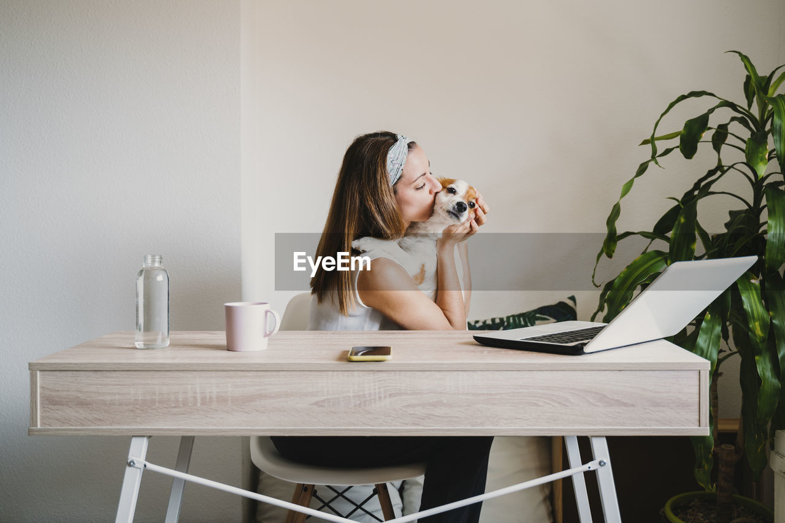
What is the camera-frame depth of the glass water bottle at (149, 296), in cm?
103.1
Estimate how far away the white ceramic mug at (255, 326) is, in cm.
99.4
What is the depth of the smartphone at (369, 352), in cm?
90.7
